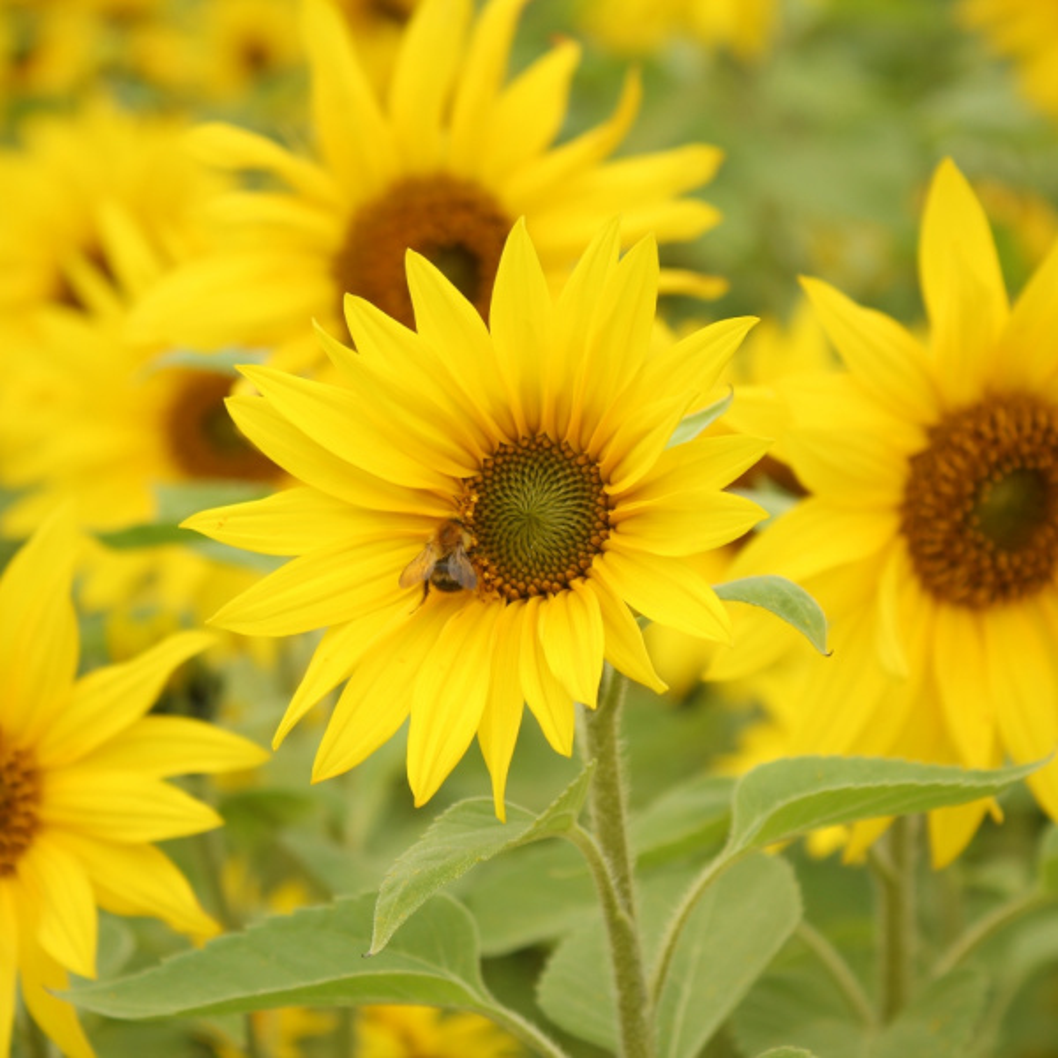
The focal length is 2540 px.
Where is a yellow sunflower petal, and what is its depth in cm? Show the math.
Location: (300, 522)
Endpoints: (184, 524), (434, 522)
Size in pixels = sqrt((434 - 184)**2 + (524 - 522)**2) = 250 px
True size ~ 5.6 cm
Distance = focal length * true size / size in pixels = 2540 * 5.6 / 250 = 56.9 cm
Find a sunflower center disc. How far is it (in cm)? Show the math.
Location: (429, 233)
Endpoints: (332, 268), (506, 219)
Size in pixels = sqrt((506 - 332)**2 + (268 - 219)**2) = 181 px
True size ~ 5.7 cm
Distance = focal length * true size / size in pixels = 2540 * 5.7 / 181 = 80.0 cm
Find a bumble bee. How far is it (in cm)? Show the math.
Location: (443, 561)
Endpoints: (420, 603), (468, 533)
Size in pixels = sqrt((468 - 420)**2 + (603 - 533)**2) = 85 px
True size ~ 1.9 cm
Distance = focal length * true size / size in pixels = 2540 * 1.9 / 85 = 56.8 cm
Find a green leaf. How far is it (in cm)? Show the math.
Location: (307, 967)
Endpoints: (64, 995), (476, 949)
Size in pixels = sqrt((476 - 64)**2 + (995 - 949)**2) = 415 px
True size ~ 9.5 cm
Distance = focal length * true size / size in pixels = 2540 * 9.5 / 415 = 58.1 cm
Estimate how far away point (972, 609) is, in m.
0.66
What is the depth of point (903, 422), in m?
0.65
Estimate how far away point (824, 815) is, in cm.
56.9
